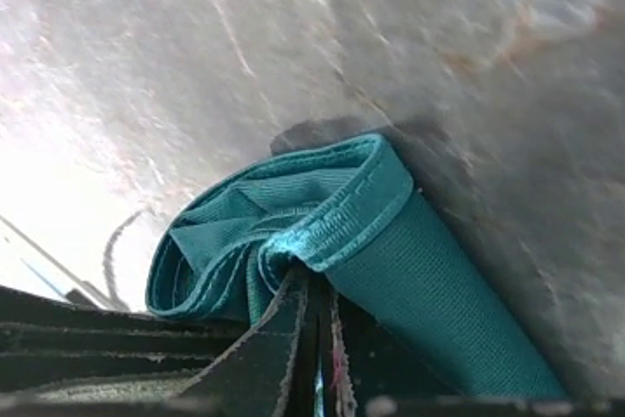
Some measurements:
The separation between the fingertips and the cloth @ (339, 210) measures 45 mm.
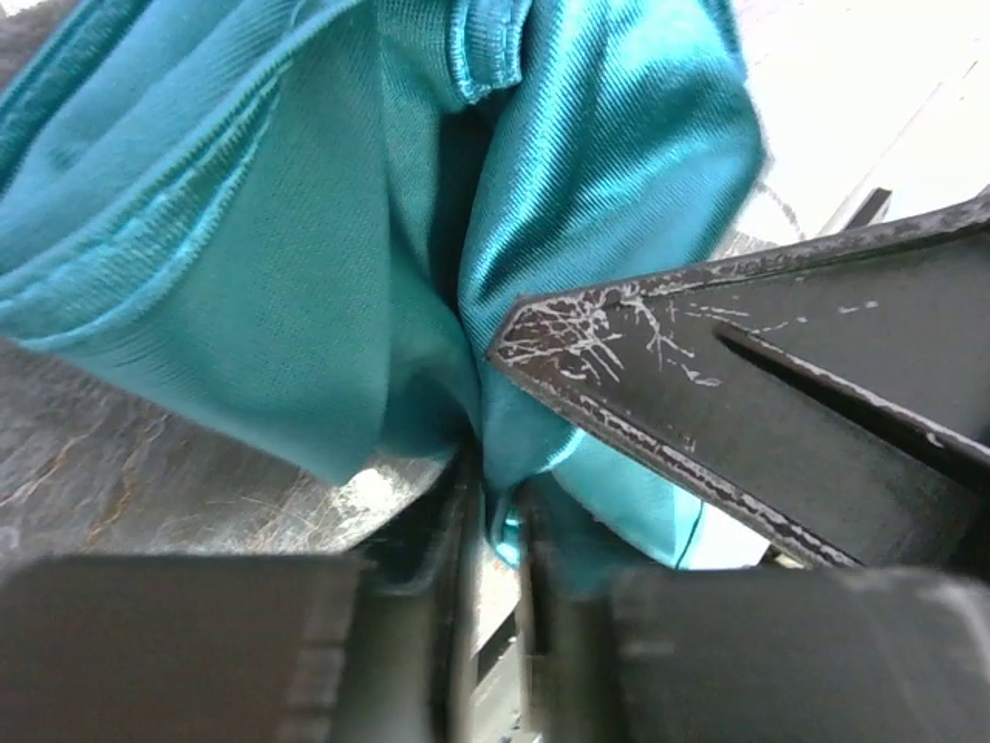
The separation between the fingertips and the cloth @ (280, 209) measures 88 mm.
